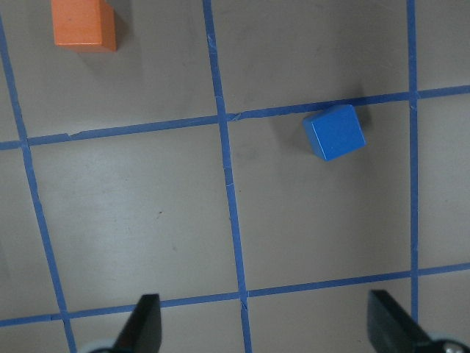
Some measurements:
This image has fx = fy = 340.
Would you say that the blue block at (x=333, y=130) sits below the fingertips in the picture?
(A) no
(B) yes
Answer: (A) no
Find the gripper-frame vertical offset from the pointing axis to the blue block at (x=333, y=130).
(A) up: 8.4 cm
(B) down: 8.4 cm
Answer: (A) up: 8.4 cm
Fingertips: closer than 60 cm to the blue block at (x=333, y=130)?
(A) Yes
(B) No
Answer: (A) Yes
